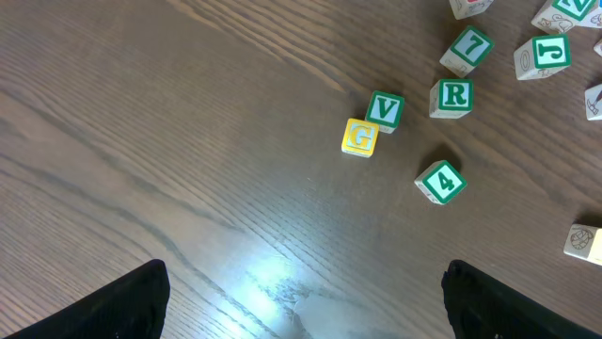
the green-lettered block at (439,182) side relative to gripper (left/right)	right
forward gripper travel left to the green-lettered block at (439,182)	17.3 cm
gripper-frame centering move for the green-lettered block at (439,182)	right: 12.4 cm, down: 5.9 cm
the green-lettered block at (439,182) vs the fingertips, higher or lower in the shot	higher
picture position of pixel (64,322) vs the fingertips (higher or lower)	lower
